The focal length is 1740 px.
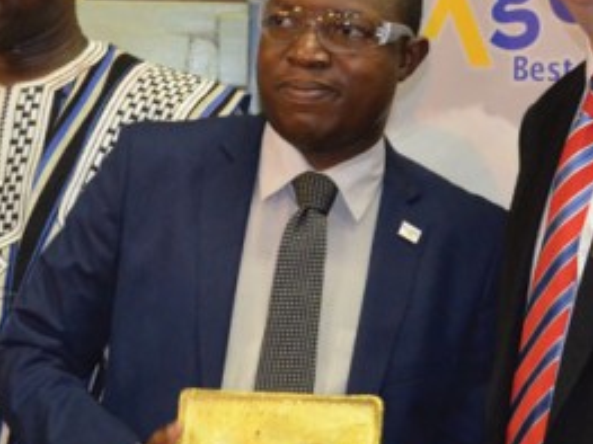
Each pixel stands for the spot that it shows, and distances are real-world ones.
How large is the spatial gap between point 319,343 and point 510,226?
0.31 m

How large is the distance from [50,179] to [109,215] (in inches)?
11.3

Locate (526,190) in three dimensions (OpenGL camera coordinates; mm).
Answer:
(306, 42, -2317)

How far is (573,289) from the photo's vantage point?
2.11 metres

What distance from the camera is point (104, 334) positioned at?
2510 mm

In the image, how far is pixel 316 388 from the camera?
2.36 metres

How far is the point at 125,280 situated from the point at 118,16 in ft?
6.07

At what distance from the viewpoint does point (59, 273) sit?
247 cm

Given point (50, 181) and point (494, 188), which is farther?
point (494, 188)

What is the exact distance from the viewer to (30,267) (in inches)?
105

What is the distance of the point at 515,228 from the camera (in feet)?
7.55

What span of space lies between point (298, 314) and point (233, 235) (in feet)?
0.49

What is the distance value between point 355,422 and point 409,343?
0.25m

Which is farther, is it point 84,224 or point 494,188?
point 494,188

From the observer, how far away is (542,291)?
218 cm

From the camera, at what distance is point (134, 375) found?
7.92ft

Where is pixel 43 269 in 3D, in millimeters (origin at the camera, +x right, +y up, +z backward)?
(-362, -68, -2494)

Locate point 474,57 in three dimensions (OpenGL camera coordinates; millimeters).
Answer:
(340, 314, -3323)

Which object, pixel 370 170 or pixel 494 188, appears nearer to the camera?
pixel 370 170

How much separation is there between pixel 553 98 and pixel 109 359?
0.72 meters

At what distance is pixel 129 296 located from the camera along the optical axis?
243cm
